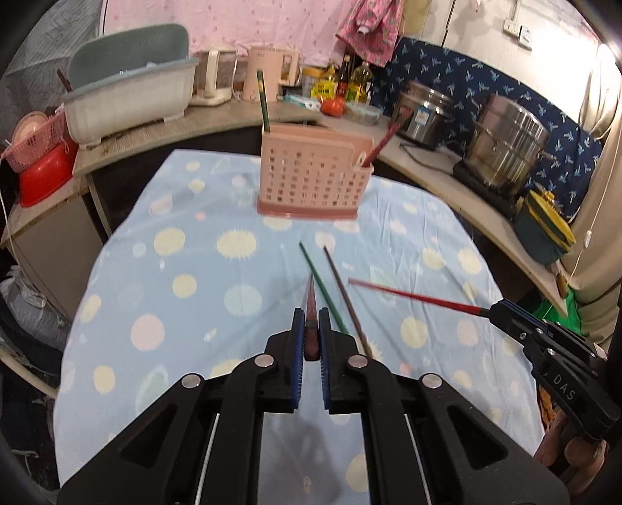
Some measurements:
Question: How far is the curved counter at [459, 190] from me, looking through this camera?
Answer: 0.645 m

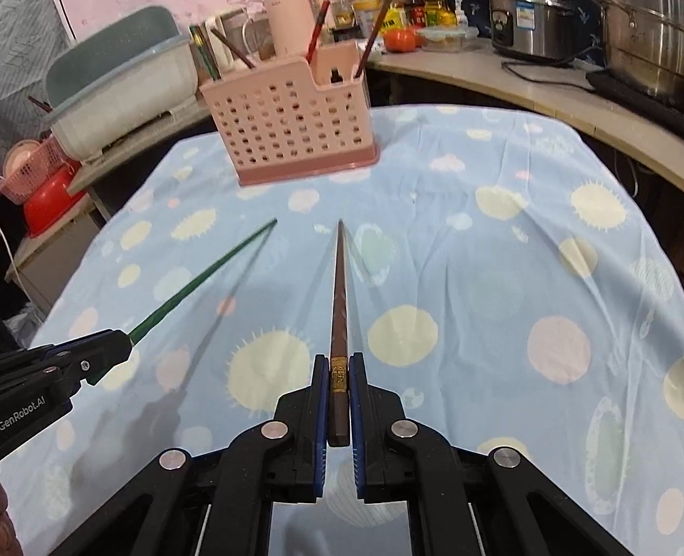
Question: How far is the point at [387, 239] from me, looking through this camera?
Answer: 0.281 m

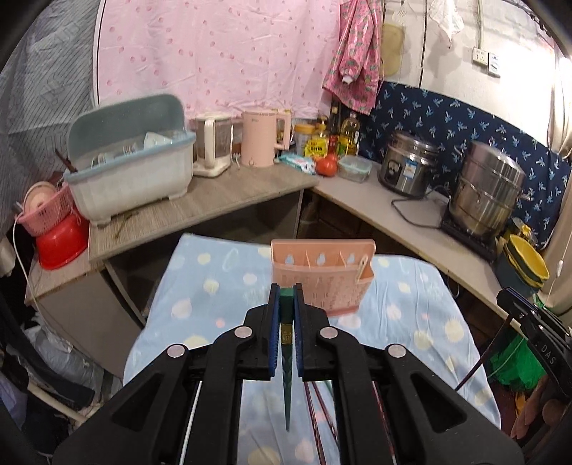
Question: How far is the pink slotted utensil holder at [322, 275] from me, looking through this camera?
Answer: 0.341 m

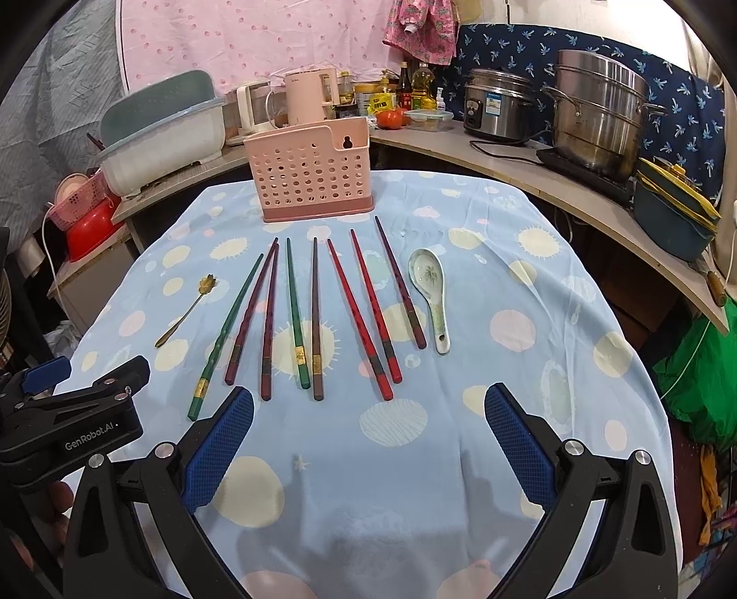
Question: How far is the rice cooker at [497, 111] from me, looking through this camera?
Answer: 0.682 m

